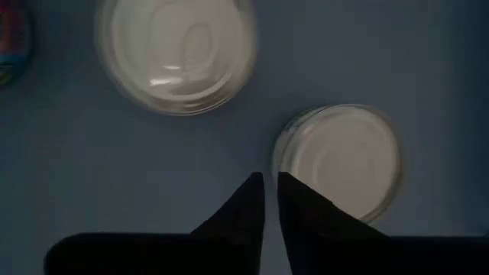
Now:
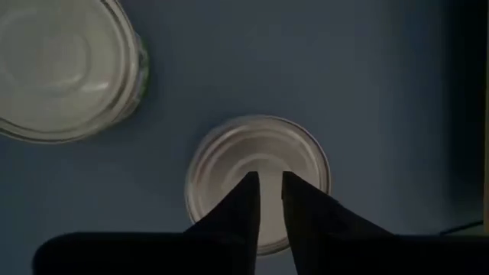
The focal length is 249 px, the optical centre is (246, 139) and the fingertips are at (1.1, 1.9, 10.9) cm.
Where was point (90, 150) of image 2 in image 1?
[190, 127]
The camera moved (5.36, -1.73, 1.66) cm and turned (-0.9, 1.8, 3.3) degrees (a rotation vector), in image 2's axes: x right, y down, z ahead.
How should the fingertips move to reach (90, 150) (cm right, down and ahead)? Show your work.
Match in image 1: (190, 127)
Lens distortion: small
Corrected for the turn = (190, 127) rotated by (0.9, -1.8, -3.3) degrees = (181, 126)
Shift in x = 181 − 90 = 91 px
Pixels from centre = 181 − 246 = -65 px
Depth = (focal length × move right − pixels from centre × move ahead) ÷ shift = (249 × 5.36 − (-65) × 1.66) ÷ 91 = (1334.64 − (-107.9)) ÷ 91 = 1442.54 ÷ 91 = 15.9 cm
Right of the camera = (x − centre x) × depth ÷ focal length = (90 − 246) × 15.9 ÷ 249 = -10.0 cm
Down from the camera = (y − centre y) × depth ÷ focal length = (150 − 139) × 15.9 ÷ 249 = 0.7 cm
Offset = (right, down, depth) − fingertips = (-10.0, 0.7, 15.9) − (1.1, 1.9, 10.9) = (-11.1, -1.2, 5.0) cm
Between the fingers? no
